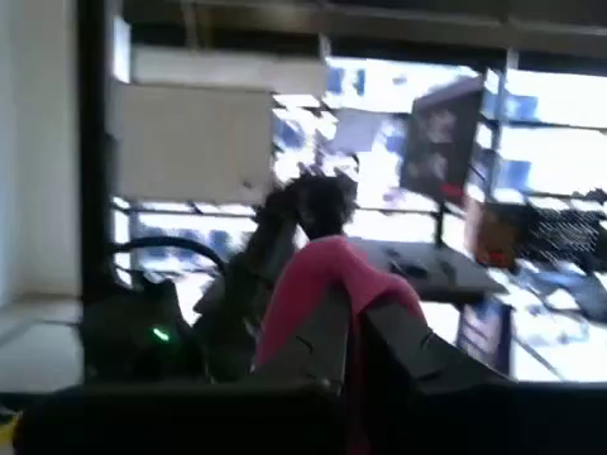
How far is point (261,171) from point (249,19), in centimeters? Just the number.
93.4

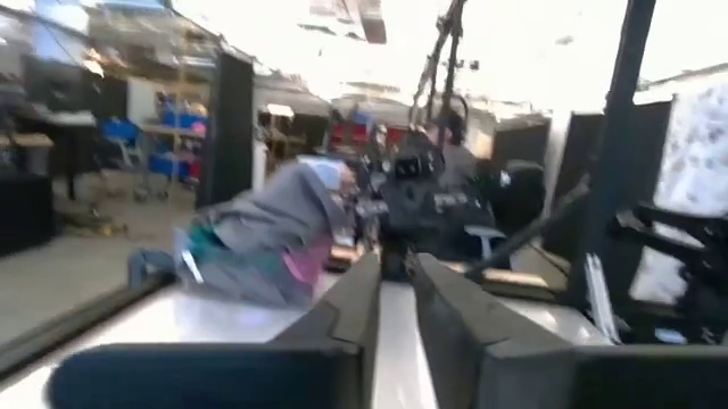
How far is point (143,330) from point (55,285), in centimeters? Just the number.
265.3

